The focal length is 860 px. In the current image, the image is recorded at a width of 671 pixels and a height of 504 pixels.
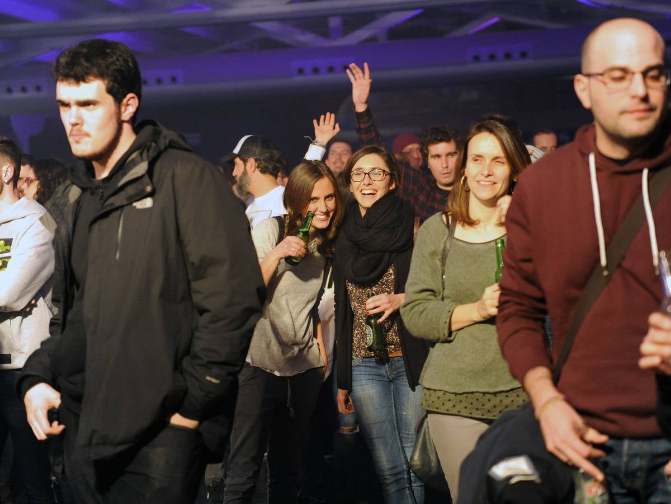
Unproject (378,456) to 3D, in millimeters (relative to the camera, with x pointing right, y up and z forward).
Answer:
(222, -1058, 4485)

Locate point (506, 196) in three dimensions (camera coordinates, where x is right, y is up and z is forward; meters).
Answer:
(0.68, 0.22, 3.45)

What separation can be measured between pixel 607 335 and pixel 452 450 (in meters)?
1.44

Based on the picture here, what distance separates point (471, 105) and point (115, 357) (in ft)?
43.5

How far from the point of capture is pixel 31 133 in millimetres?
13794

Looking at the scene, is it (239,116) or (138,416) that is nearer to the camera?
(138,416)

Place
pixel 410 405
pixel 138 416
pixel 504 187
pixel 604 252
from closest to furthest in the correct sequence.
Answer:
pixel 604 252
pixel 138 416
pixel 504 187
pixel 410 405

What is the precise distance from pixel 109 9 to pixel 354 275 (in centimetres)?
784

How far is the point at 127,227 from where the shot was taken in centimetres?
267

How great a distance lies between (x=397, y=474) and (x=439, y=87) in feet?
28.2

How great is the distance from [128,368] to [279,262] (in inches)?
84.6

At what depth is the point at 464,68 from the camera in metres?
11.9

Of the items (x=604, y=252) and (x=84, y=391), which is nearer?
(x=604, y=252)

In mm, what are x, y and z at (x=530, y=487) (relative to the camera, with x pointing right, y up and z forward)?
(467, -562, 2065)

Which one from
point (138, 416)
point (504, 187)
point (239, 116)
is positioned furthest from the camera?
point (239, 116)

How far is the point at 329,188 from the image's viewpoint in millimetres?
4824

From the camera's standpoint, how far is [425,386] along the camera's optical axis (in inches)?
140

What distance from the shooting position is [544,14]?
40.2 ft

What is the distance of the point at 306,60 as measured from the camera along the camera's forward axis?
12179mm

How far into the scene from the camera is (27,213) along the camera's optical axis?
15.2ft

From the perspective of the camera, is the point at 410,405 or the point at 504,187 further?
the point at 410,405

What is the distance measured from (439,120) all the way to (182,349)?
12899mm

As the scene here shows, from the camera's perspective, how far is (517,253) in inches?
92.6
